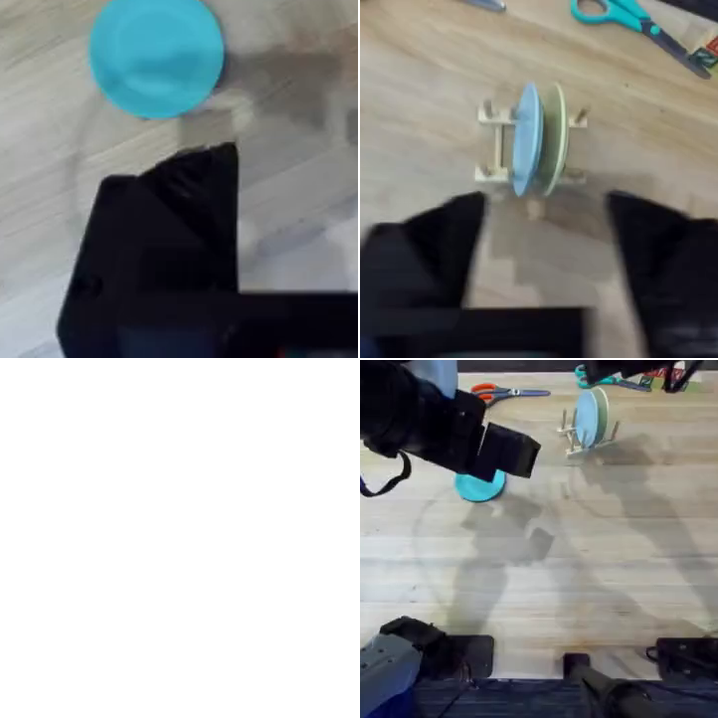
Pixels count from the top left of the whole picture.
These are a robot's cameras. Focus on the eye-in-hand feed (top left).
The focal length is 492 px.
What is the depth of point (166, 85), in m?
0.42
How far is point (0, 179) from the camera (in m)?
0.42
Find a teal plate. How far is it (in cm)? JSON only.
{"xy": [156, 48], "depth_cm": 42.3}
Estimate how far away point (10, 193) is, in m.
0.42
